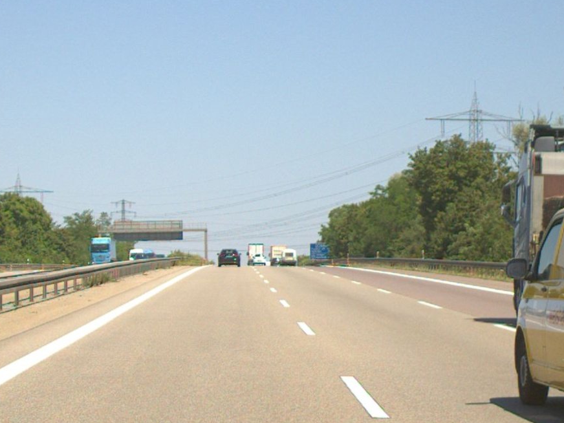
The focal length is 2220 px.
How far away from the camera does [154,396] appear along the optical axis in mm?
21858

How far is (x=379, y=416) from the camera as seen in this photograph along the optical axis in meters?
19.5

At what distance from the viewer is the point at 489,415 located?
1994 cm

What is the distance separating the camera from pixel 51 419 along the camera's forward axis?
1892cm

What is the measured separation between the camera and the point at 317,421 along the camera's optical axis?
19.0 meters

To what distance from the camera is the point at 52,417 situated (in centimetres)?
1913

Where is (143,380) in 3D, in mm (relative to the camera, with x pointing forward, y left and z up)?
(24371, 1522, -1851)

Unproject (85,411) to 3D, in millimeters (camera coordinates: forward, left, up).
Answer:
(19782, 1766, -1775)

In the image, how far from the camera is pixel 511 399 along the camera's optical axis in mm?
21711

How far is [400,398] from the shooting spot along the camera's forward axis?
21.8 m

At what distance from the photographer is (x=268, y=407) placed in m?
20.3
